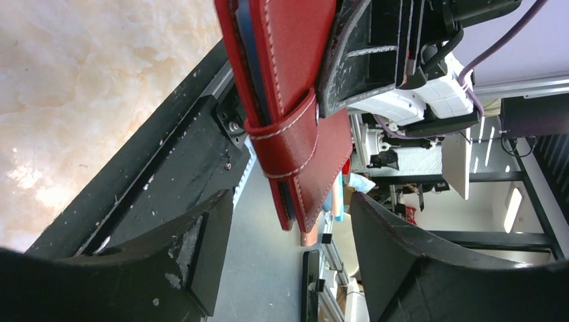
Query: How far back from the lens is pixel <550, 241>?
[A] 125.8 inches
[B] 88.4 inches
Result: [A] 125.8 inches
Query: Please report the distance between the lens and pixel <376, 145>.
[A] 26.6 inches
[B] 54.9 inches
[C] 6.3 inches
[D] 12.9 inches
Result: [B] 54.9 inches
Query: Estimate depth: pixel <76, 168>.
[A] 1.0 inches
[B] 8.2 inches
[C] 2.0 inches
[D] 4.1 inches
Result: [B] 8.2 inches
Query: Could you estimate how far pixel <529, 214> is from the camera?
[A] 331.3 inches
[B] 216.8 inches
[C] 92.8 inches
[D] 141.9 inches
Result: [D] 141.9 inches
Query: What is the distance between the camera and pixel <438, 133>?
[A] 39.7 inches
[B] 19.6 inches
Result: [B] 19.6 inches
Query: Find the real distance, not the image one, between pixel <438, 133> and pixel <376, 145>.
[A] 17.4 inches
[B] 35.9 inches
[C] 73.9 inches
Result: [B] 35.9 inches
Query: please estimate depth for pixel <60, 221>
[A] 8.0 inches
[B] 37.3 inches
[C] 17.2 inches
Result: [A] 8.0 inches
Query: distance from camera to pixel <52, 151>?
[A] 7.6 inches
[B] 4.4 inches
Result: [A] 7.6 inches
